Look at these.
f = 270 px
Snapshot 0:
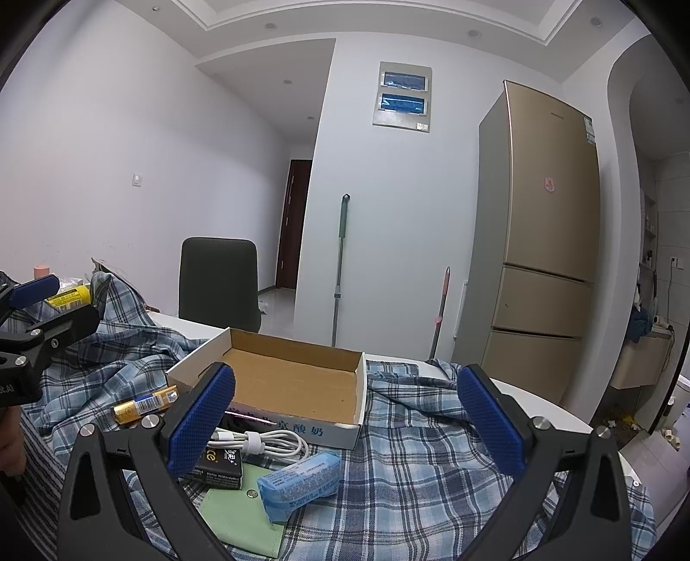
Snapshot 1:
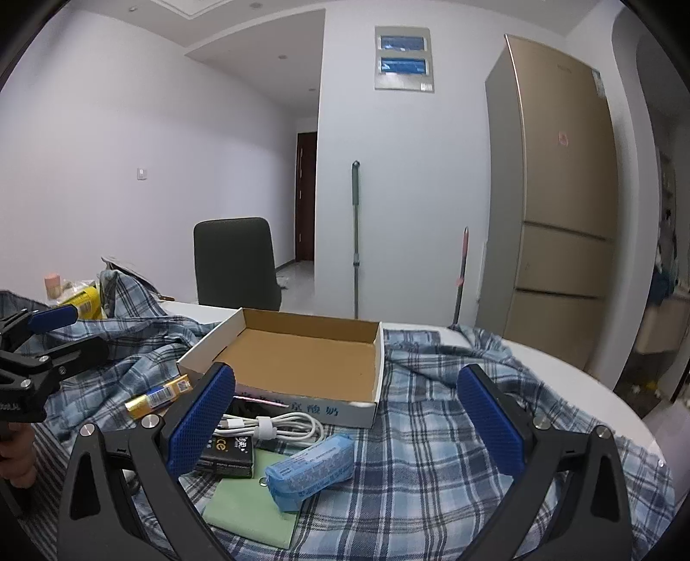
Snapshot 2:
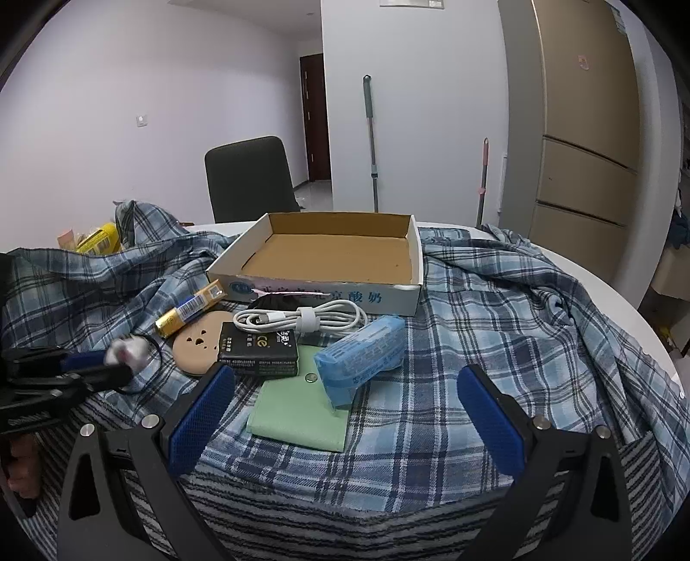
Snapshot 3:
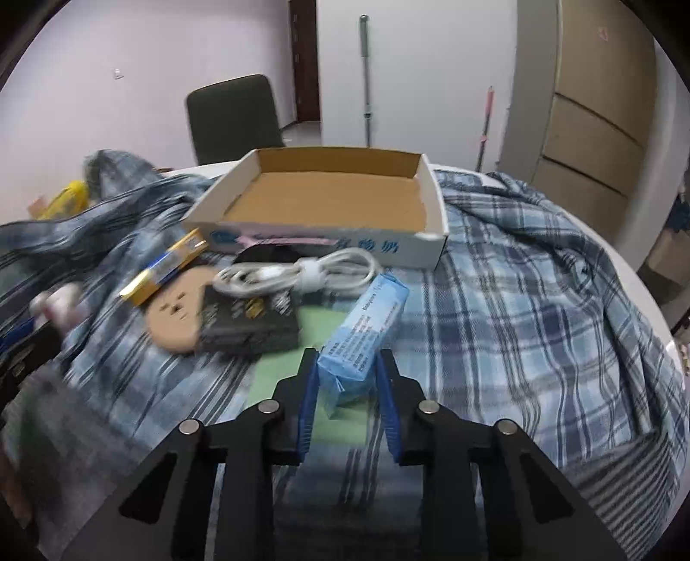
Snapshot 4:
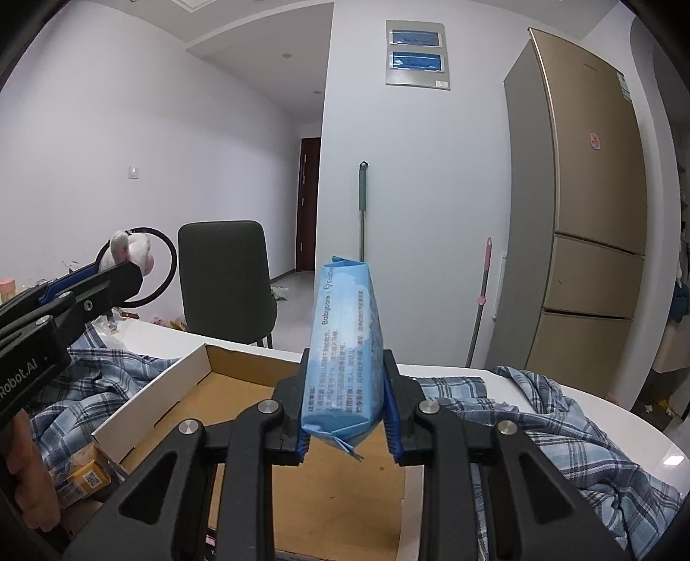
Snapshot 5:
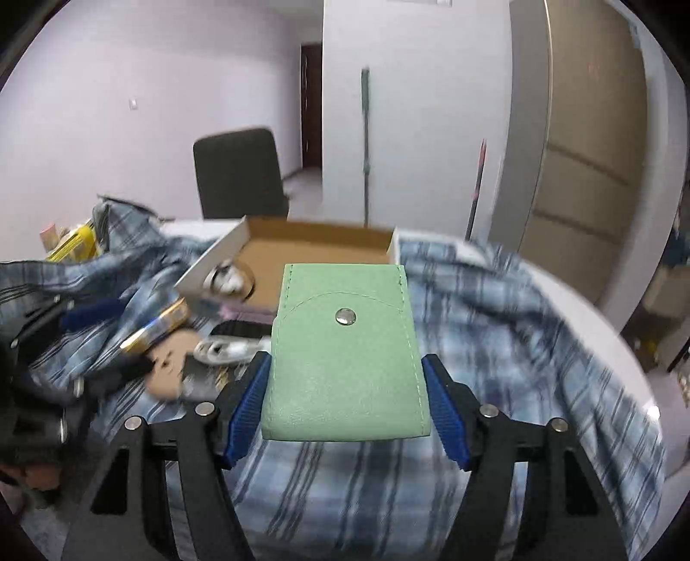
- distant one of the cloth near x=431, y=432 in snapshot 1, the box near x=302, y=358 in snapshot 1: the box
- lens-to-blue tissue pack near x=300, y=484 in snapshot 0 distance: 154 mm
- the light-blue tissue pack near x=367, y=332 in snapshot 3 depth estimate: 128 mm
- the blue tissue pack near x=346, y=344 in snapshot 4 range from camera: 89 mm
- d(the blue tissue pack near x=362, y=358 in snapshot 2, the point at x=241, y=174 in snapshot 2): 1067 mm
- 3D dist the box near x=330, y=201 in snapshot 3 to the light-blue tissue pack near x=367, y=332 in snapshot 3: 209 mm
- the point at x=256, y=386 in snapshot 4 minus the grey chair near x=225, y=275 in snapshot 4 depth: -669 mm
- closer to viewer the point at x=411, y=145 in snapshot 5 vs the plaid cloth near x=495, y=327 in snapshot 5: the plaid cloth near x=495, y=327 in snapshot 5
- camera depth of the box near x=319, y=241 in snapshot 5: 399 mm
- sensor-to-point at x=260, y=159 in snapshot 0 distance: 3113 mm
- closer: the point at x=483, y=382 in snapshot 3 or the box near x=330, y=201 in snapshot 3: the point at x=483, y=382 in snapshot 3
